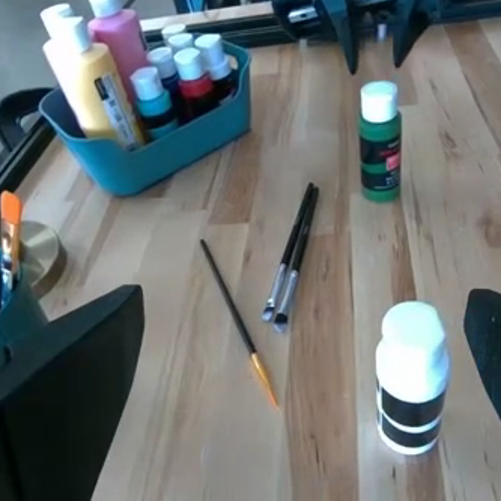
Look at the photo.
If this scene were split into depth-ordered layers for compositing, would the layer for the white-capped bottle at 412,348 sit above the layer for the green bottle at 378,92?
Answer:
yes
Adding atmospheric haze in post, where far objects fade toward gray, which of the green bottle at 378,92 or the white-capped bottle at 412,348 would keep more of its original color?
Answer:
the white-capped bottle
